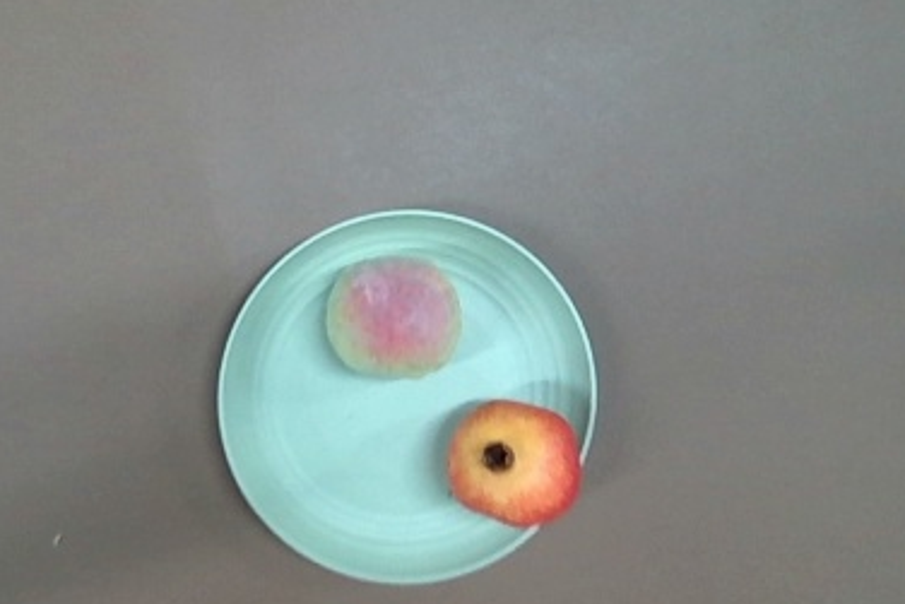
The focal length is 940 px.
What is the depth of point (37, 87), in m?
0.546
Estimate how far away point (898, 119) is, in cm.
55.0
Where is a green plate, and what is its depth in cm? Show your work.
Pixel: (335, 451)
Endpoints: (301, 554), (505, 236)
Span in pixels = √((505 − 301)² + (554 − 236)²) = 378 px
Actual span ≈ 22.9 cm
Distance from the camera = focal length × actual span ÷ span in pixels = 940 × 22.9 ÷ 378 = 56.9 cm
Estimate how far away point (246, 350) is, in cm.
56.2
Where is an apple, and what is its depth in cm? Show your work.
Pixel: (511, 458)
Endpoints: (448, 463), (581, 463)
Span in pixels = 581 − 448 = 133 px
Actual span ≈ 7.3 cm
Distance from the camera = focal length × actual span ÷ span in pixels = 940 × 7.3 ÷ 133 = 51.6 cm
